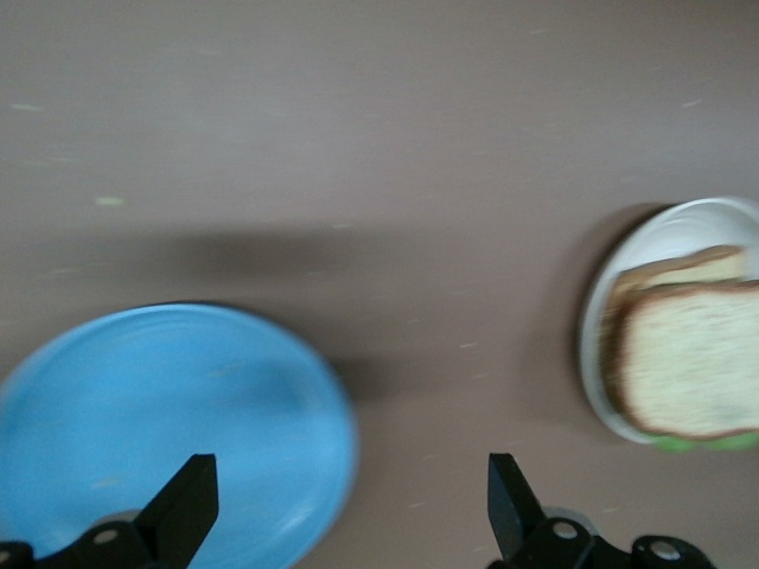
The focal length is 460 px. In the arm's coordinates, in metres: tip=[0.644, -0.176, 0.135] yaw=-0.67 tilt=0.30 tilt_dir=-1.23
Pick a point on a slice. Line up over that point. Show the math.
Slice: at (686, 362)
Spot straight below the gripper: (310, 333)
Offset right in the image ≈ 0.291 m
Offset up in the image ≈ -0.048 m
Image right, in the arm's axes = (cos(yaw), sin(yaw)) = (cos(-0.67), sin(-0.67)) = (0.784, -0.621)
Image up, in the arm's axes = (-sin(yaw), cos(yaw)) = (0.621, 0.784)
Move = offset right × image right + offset up × image up = 0.291 × (0.784, -0.621) + (-0.048) × (0.621, 0.784) = (0.198, -0.218) m
Target = tip + move = (0.644, -0.176) + (0.198, -0.218) = (0.842, -0.394) m
Length of the move = √(0.198² + (-0.218)²) = 0.294 m
Already lined up (within 0.02 m)? 0.294 ≥ 0.02, so no
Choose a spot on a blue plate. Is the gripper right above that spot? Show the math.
Blue plate: at (146, 388)
Spot straight below the gripper: (310, 333)
Offset right in the image ≈ -0.100 m
Offset up in the image ≈ -0.022 m
Image right, in the arm's axes = (cos(yaw), sin(yaw)) = (cos(-0.67), sin(-0.67)) = (0.784, -0.621)
Image up, in the arm's axes = (-sin(yaw), cos(yaw)) = (0.621, 0.784)
Move = offset right × image right + offset up × image up = -0.100 × (0.784, -0.621) + (-0.022) × (0.621, 0.784) = (-0.092, 0.045) m
Target = tip + move = (0.644, -0.176) + (-0.092, 0.045) = (0.552, -0.131) m
Length of the move = √((-0.092)² + 0.045²) = 0.102 m
Lined up (within 0.02 m)? 0.102 ≥ 0.02, so no
